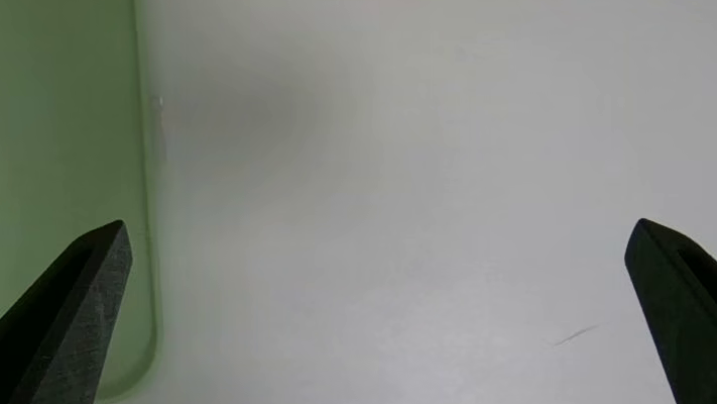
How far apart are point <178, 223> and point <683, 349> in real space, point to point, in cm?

24.4 centimetres.

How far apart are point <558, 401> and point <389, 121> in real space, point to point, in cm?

16.0 centimetres.

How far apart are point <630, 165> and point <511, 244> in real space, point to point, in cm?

6.9 centimetres.

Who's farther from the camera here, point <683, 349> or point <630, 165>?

Point <630, 165>.

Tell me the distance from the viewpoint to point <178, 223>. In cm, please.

30.4 centimetres.

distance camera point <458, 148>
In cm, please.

31.7 centimetres.

